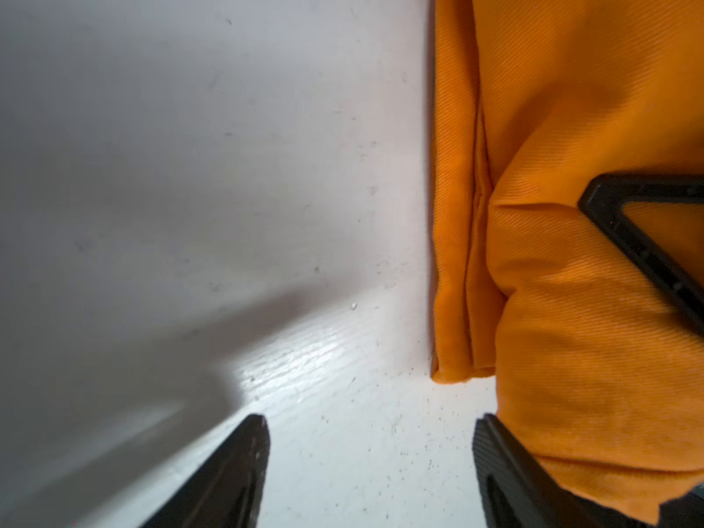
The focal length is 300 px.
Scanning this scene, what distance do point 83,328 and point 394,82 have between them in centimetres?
13.0

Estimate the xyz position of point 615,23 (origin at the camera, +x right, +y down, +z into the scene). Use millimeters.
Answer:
(83, -71, 86)

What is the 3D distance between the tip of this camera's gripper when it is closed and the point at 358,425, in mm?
50

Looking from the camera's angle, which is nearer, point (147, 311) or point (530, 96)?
point (147, 311)

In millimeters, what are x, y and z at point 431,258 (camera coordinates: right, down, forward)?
(43, -3, 155)

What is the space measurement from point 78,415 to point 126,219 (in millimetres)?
48

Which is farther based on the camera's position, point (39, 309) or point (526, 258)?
point (526, 258)

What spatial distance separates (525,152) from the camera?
0.368 ft

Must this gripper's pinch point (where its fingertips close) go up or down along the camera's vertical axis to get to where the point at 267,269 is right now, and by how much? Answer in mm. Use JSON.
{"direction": "up", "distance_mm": 47}

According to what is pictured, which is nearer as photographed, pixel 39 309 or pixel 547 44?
pixel 39 309

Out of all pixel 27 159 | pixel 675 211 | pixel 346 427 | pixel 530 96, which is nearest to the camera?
pixel 27 159

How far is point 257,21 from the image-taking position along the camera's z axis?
3.58 inches

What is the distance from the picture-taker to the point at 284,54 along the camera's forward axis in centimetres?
9.7

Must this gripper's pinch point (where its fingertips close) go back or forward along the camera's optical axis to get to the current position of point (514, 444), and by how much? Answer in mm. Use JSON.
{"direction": "back", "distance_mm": 19}

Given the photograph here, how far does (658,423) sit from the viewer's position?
0.325 ft

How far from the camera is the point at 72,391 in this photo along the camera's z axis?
81mm

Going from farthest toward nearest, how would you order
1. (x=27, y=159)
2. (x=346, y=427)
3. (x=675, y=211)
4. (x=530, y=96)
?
(x=346, y=427) > (x=530, y=96) > (x=675, y=211) > (x=27, y=159)

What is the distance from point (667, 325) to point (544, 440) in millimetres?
60

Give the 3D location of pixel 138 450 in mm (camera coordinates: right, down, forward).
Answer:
(-61, 50, 91)

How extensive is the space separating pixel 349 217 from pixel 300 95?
4.4cm

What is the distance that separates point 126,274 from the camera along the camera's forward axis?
8.3 centimetres

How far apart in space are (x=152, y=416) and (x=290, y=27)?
4.71 inches

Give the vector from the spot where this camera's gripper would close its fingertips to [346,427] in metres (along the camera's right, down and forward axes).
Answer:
(-0.010, 0.021, 0.040)

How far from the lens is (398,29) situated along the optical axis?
12.2cm

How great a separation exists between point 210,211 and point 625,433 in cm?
16.2

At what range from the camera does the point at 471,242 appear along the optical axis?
0.490 feet

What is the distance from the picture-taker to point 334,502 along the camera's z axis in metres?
0.138
